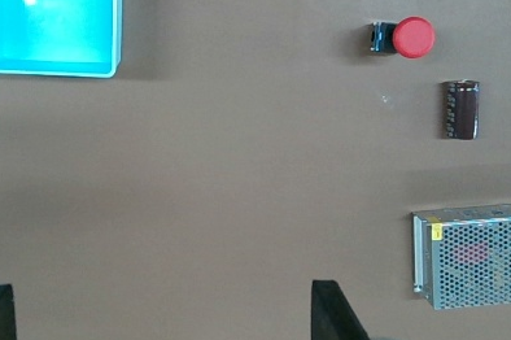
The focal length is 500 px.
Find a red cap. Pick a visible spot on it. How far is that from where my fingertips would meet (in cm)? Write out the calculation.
Where the fingertips would meet: at (165, 294), depth ≈ 16.4 cm
Red cap: at (414, 36), depth ≈ 46.6 cm
Ahead = object depth - fingertip depth = 46.6 - 16.4 = 30.2 cm
Right of the fingertips ≈ 21.2 cm
Down from the fingertips ≈ -12.5 cm
Total distance = √(ahead² + right² + down²) = √(30.2² + 21.2² + (-12.5)²) = 39.0 cm
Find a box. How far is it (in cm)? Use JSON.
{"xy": [42, 17], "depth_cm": 54.2}
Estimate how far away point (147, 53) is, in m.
0.545
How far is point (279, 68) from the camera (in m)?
0.546
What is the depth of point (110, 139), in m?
0.558
